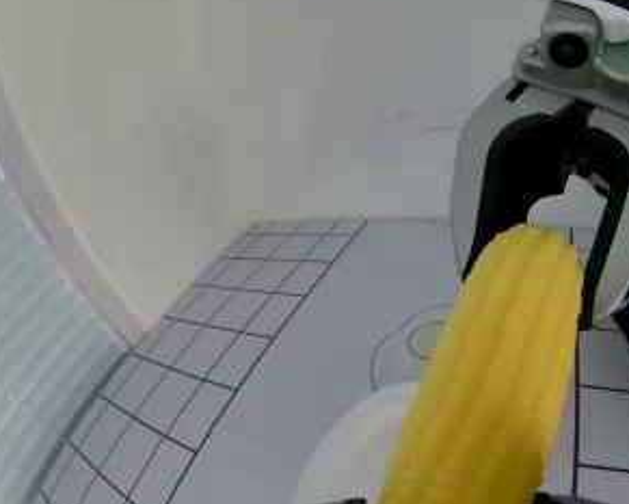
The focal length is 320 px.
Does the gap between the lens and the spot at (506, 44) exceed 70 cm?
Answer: no
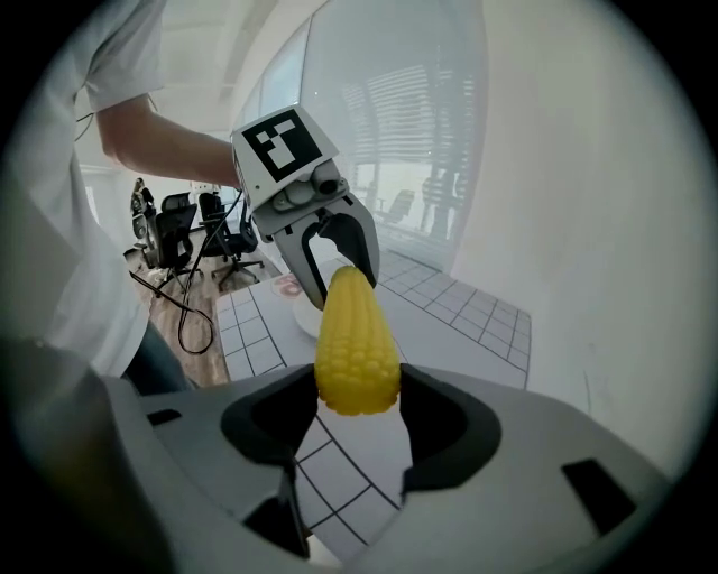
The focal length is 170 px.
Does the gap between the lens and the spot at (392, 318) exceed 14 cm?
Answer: yes
